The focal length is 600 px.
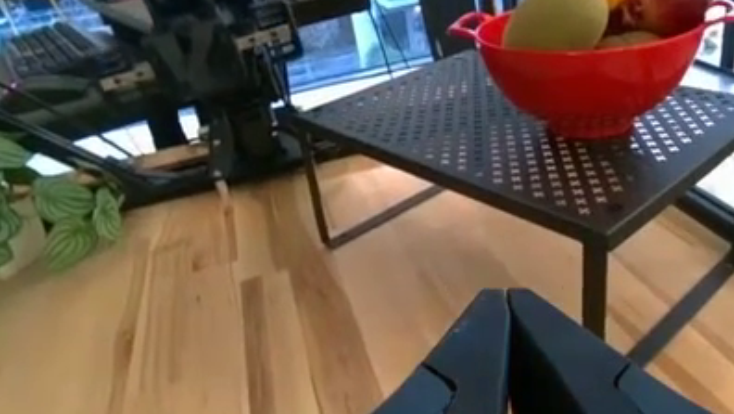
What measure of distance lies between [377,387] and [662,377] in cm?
19.5

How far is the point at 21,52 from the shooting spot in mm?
1232

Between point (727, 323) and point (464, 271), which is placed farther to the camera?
point (464, 271)

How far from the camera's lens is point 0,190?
2.051 ft

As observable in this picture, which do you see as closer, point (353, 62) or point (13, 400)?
point (13, 400)

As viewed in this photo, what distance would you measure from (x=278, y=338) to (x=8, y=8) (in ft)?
12.033

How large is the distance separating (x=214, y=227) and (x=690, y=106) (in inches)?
19.34

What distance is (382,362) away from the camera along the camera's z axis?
0.445 meters

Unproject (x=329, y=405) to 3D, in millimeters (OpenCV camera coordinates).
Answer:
(-24, 136, 420)

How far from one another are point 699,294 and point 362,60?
3.549m

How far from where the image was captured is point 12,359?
541 millimetres

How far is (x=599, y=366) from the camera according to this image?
70 millimetres

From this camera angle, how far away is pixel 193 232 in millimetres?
682

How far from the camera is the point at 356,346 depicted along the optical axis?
0.468 metres

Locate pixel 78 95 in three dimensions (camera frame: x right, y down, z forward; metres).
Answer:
(-0.438, -0.172, 1.001)

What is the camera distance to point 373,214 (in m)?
0.643

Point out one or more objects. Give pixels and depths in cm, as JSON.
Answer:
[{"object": "red bowl", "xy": [605, 67], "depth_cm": 33.1}]

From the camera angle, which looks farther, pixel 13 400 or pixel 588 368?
pixel 13 400
